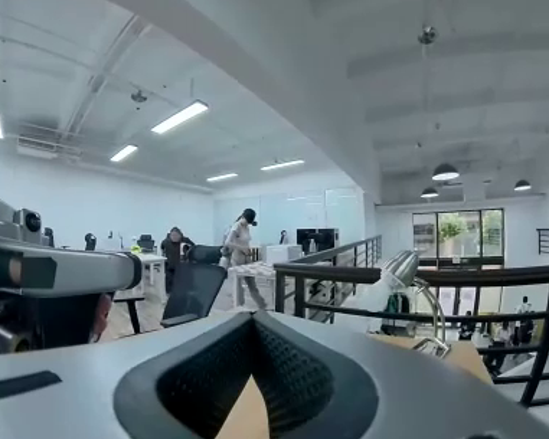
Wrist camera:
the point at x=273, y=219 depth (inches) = 236.9
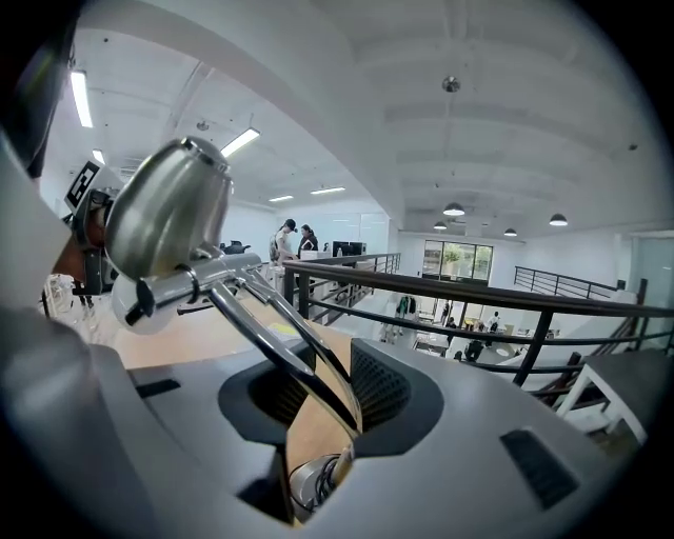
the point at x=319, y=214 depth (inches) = 220.2
